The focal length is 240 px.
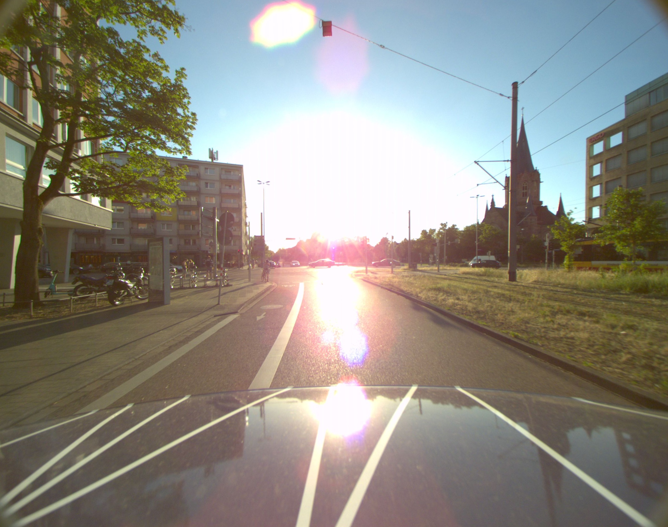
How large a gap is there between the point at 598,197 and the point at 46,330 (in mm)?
61622

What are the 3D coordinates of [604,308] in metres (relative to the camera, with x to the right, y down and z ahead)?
(7.91, 1.32, 7.10)

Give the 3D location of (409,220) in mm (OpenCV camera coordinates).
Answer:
(9137, -5173, 29456)

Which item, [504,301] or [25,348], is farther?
[504,301]

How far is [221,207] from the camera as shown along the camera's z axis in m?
47.8

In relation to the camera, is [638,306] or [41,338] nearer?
[41,338]

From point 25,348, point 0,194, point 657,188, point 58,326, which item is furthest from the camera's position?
point 657,188

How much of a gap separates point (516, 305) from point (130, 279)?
13.1 metres

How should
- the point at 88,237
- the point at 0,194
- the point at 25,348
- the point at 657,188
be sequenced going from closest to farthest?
1. the point at 25,348
2. the point at 0,194
3. the point at 657,188
4. the point at 88,237

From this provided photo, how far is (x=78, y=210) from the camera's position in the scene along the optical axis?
1543 cm

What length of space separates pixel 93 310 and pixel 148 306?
1.57 m

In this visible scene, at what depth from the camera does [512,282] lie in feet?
45.7

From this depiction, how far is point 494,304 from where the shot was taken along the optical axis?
770 centimetres

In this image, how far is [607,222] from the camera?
12214 millimetres

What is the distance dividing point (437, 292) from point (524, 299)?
2891 mm

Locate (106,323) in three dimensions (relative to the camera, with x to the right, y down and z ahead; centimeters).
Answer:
(-603, 159, 639)

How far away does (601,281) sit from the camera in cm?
1198

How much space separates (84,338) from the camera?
5248mm

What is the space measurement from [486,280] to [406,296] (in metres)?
8.69

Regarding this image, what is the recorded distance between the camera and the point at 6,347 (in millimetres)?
4657

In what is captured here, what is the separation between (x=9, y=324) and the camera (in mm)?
6520

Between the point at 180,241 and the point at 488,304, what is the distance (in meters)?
51.9

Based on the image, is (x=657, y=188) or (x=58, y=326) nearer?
(x=58, y=326)
